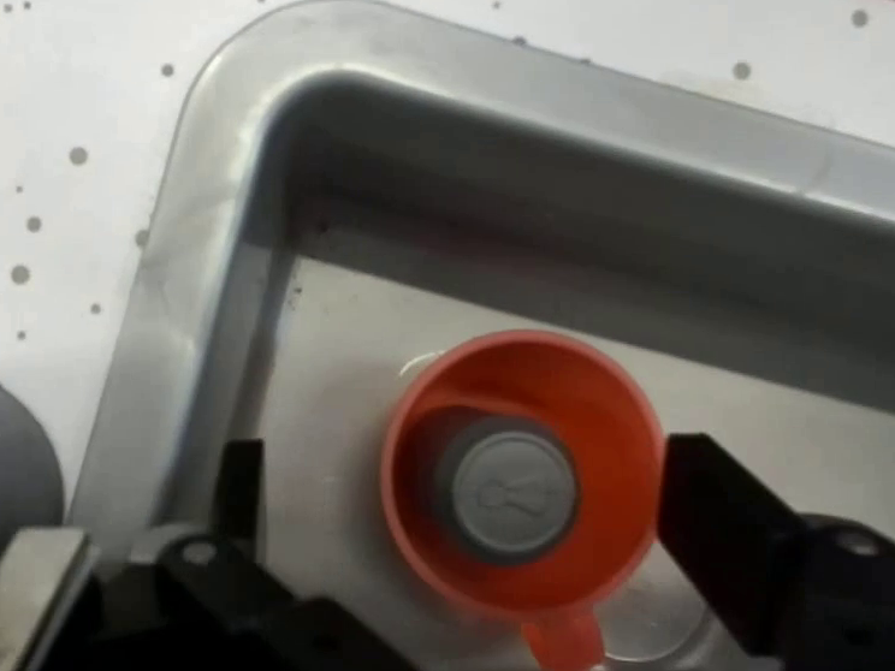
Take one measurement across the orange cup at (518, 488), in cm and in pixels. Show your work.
Physical span ≈ 5.7 cm
Edge pixels: (467, 607), (582, 342)
Apparent span = √((582 − 467)² + (607 − 342)²) = 289 px
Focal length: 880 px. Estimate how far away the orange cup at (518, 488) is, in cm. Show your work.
Depth = focal length × physical span / apparent span = 880 × 5.7 / 289 = 17.4 cm
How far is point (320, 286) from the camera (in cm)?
21.9
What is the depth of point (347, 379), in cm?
21.7
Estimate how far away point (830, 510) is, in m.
0.217
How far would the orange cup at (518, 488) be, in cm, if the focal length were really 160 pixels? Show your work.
Depth = focal length × physical span / apparent span = 160 × 5.7 / 289 = 3.2 cm
